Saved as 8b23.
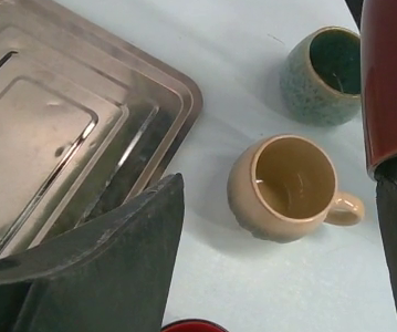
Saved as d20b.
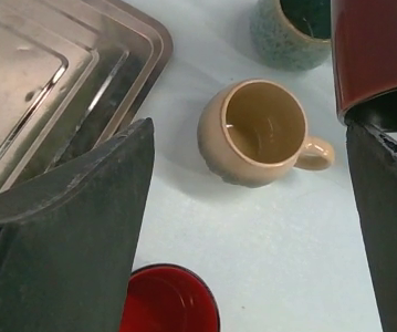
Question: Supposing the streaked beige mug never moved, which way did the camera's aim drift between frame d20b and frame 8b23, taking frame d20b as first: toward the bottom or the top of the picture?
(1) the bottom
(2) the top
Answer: (2)

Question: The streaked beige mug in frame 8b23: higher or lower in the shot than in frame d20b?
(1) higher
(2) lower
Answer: (2)

